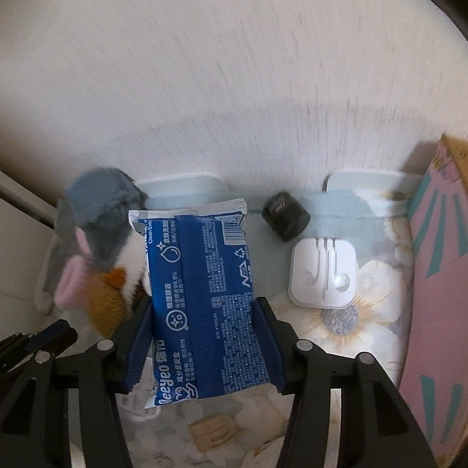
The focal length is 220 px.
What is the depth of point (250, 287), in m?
0.115
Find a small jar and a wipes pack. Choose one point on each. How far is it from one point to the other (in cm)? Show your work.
Small jar: pixel (286, 216), depth ~ 20.1 cm
Wipes pack: pixel (202, 287), depth ~ 11.1 cm
Offset across the image ~ 9.3 cm
Depth offset = 20.1 - 11.1 = 9.0 cm
Distance = sqrt(offset across the image**2 + depth offset**2) = sqrt(9.3**2 + 9.0**2) = 12.9 cm
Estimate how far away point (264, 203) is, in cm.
23.3
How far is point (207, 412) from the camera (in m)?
0.175
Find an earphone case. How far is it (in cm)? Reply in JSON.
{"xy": [321, 273], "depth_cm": 18.4}
